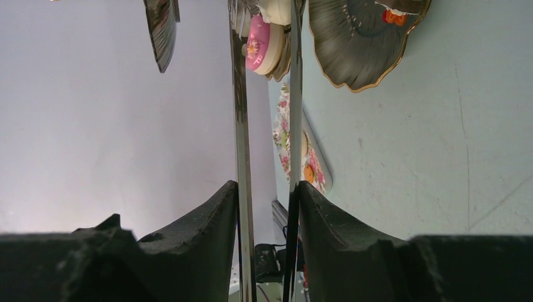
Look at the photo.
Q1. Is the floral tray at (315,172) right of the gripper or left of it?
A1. right

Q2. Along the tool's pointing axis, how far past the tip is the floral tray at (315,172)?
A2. 24.5 centimetres

